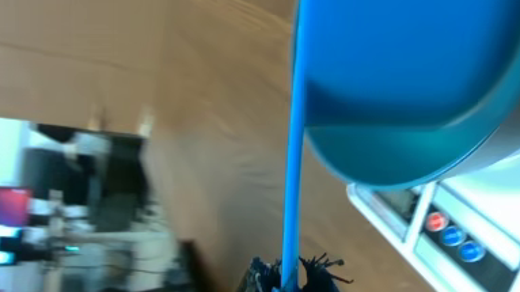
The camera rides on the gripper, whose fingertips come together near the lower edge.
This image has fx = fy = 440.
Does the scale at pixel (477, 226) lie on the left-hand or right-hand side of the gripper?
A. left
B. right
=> B.
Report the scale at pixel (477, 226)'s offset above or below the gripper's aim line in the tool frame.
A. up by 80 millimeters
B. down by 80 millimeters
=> B.
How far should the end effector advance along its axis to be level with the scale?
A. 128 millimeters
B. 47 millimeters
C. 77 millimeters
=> A.
